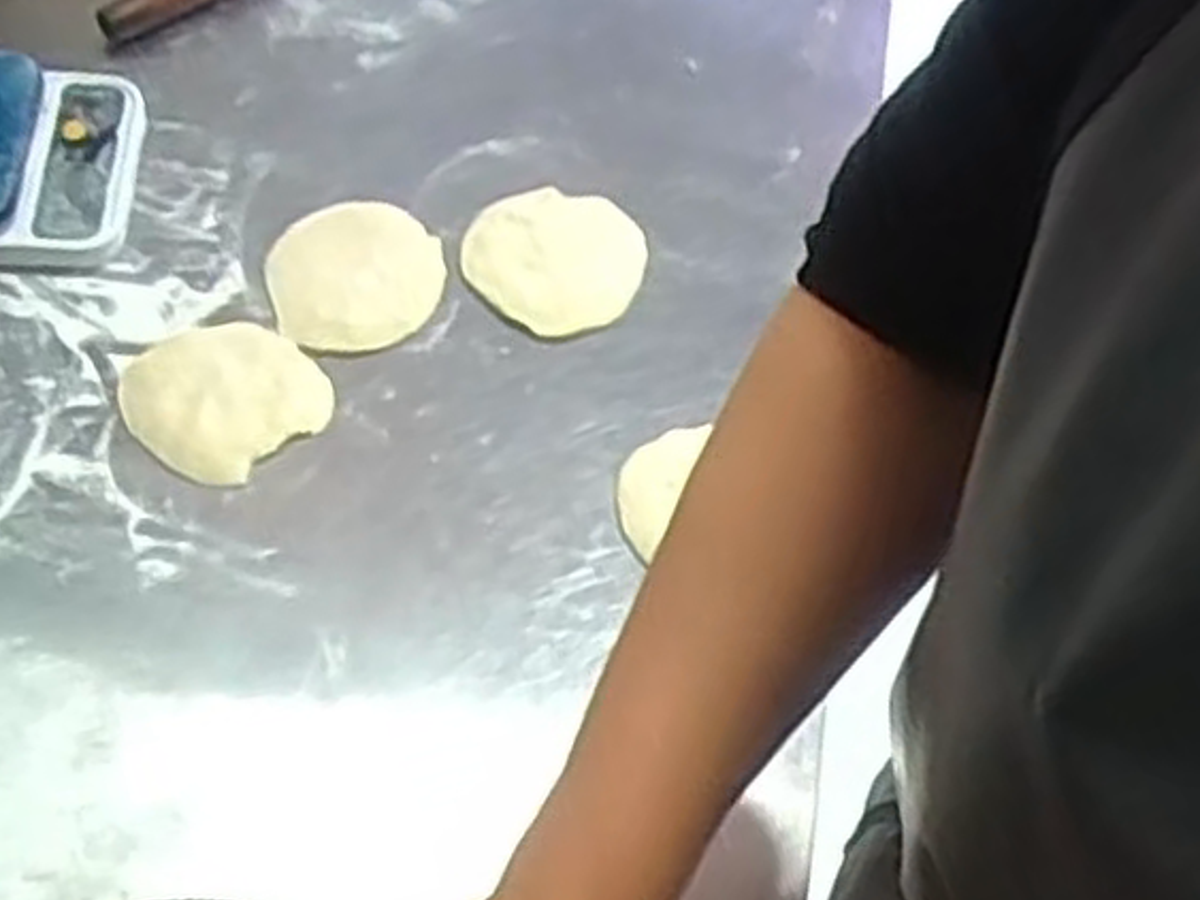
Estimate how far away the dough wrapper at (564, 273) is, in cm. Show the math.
Endpoints: (458, 264), (648, 264)
True size ≈ 10.3 cm
Size in pixels = 648 − 458 = 190 px
Focal length ≈ 1460 px
Depth = focal length × true size ÷ size in pixels = 1460 × 10.3 ÷ 190 = 79.1 cm
